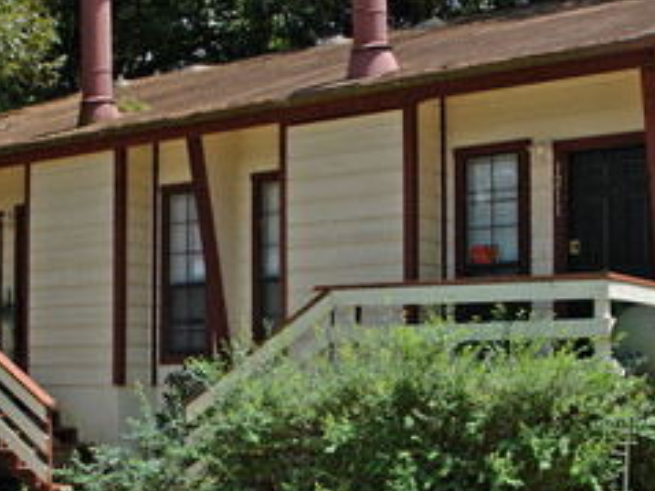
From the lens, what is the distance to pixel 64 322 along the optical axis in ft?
46.7

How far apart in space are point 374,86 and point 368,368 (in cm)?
334

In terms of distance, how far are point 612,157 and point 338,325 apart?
2881 millimetres

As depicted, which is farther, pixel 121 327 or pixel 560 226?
pixel 121 327

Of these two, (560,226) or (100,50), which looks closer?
(560,226)

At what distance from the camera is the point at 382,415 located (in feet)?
27.8

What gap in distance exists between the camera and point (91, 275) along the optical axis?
13963 millimetres

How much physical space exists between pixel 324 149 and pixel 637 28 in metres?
3.05

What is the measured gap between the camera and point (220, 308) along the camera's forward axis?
12.8 metres

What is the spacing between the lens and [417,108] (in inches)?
458

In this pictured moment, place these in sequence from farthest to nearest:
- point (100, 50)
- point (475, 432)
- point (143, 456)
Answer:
point (100, 50) → point (143, 456) → point (475, 432)

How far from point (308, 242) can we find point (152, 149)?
2.91 meters

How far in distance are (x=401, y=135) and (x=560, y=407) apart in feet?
13.6

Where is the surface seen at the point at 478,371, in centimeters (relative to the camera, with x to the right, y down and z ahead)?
(98, 82, 826)

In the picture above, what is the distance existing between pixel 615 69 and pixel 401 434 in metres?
3.53

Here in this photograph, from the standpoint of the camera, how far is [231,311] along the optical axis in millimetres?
13020

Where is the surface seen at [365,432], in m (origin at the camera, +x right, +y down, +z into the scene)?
(0.25, 1.26, 8.51)

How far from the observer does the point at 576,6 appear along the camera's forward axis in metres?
14.9

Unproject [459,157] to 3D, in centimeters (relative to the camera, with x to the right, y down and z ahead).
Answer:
(122, -81, 1183)

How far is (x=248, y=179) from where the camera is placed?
43.5ft

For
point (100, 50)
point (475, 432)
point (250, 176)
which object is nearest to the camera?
point (475, 432)

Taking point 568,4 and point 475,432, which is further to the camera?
point 568,4

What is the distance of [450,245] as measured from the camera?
1170 centimetres
